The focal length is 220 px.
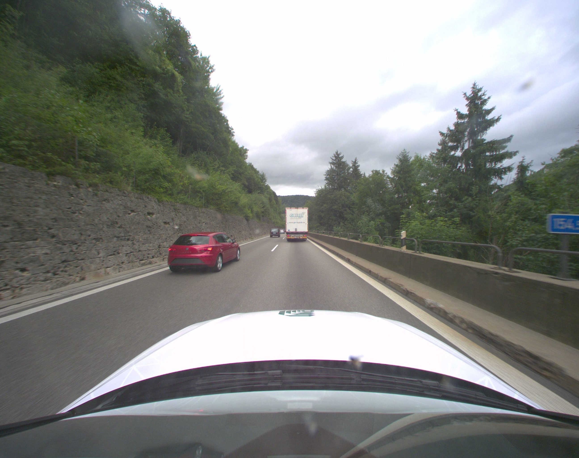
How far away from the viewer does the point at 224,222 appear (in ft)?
68.6

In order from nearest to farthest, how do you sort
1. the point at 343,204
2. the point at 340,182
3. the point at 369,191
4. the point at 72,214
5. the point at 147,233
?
the point at 72,214, the point at 147,233, the point at 369,191, the point at 343,204, the point at 340,182

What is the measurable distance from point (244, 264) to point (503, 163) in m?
16.5

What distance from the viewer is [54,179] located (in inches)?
245

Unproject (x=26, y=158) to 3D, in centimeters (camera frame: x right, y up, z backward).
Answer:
(-725, 186, -588)

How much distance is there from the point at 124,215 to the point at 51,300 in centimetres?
444

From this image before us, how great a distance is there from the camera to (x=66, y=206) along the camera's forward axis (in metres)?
6.33

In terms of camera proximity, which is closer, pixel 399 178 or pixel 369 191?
pixel 399 178

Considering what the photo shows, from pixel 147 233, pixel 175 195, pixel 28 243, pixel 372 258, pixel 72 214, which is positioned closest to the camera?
pixel 28 243

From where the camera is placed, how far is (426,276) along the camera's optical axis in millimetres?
5303

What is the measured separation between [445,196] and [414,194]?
9.24 metres

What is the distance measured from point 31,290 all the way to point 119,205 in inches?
161

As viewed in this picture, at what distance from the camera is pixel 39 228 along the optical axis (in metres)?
5.50

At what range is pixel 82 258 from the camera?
20.9 ft

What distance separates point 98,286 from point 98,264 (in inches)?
52.1

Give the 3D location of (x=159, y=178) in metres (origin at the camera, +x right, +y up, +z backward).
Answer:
(-7.31, 2.63, -11.78)

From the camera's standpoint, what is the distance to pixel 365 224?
82.1 ft

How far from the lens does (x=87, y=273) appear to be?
6385 millimetres

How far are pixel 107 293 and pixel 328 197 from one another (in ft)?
152

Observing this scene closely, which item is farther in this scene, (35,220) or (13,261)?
(35,220)

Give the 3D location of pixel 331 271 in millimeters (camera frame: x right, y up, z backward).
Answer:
(1345, -1521, -7682)

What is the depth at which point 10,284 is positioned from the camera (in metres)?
4.69

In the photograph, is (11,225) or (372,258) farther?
(372,258)
